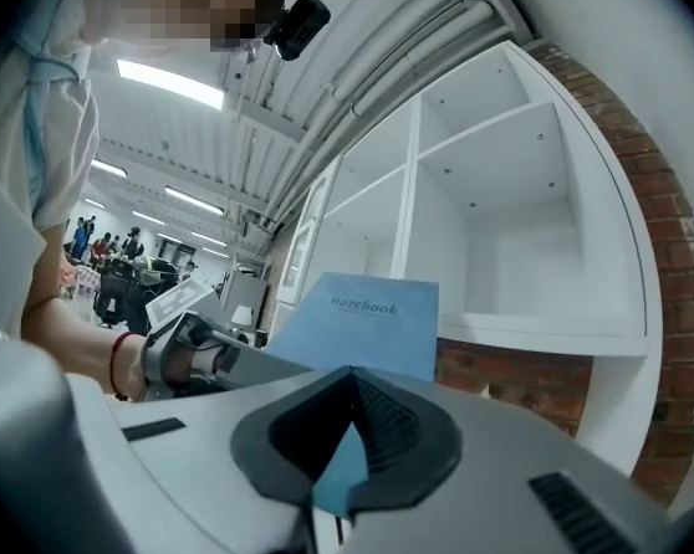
* **depth reading for pixel (353,280):** 0.224 metres
* **Distance (pixel (444,331), pixel (287,290)):** 0.613 metres
* **distance from camera to pixel (444,331):** 0.195 metres
* **farther of pixel (309,396) and pixel (450,240):** pixel (450,240)
* **true distance pixel (429,337) to pixel (353,280):** 0.111 metres
* **range to pixel (429,337):** 0.144 metres
* **d(pixel (297,237), pixel (450,240)):** 0.657 metres
* **pixel (287,290) depth value:** 0.707 metres
